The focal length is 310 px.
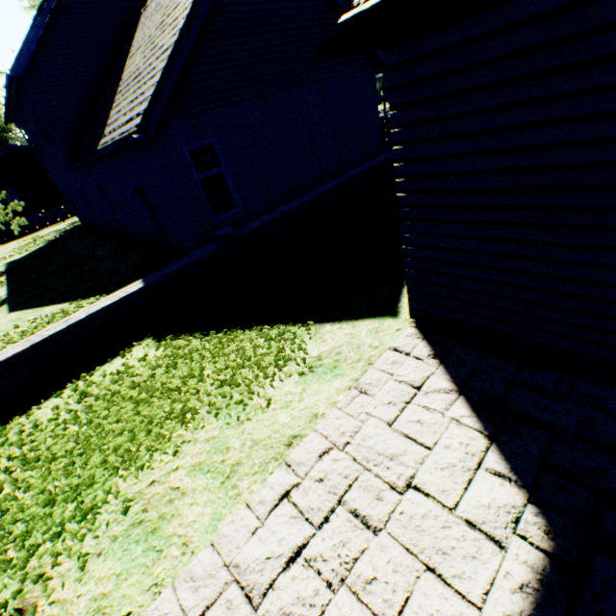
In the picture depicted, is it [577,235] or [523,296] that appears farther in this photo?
[523,296]

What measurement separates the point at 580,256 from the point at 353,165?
11.4 meters

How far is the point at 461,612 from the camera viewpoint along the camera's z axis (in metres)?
2.01

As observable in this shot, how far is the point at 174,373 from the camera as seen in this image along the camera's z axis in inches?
190

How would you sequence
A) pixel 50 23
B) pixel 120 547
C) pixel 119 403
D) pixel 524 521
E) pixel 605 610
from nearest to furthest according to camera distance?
pixel 605 610
pixel 524 521
pixel 120 547
pixel 119 403
pixel 50 23

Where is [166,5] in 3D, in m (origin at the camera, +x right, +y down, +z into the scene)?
(-4.40, -9.39, 9.55)

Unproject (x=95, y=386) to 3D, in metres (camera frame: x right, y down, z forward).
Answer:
(-3.49, 1.29, 5.06)

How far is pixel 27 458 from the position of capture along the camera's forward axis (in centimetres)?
416

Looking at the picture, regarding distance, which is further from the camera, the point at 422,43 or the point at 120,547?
the point at 120,547

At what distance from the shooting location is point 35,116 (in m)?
14.5

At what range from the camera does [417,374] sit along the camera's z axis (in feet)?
12.1

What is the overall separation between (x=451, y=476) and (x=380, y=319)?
2434mm

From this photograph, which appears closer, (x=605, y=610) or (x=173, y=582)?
(x=605, y=610)

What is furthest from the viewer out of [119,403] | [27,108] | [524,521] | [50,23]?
[27,108]

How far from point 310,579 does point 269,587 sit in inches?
13.0

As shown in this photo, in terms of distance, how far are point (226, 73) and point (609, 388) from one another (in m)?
10.4

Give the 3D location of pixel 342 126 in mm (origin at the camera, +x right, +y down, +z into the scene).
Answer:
(1309, -6949, 11797)

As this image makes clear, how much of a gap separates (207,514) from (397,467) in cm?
186

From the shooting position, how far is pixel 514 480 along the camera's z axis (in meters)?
2.54

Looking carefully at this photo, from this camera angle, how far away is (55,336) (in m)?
5.55

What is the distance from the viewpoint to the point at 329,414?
139 inches

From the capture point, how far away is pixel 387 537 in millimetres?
2443

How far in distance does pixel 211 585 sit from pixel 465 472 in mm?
2305
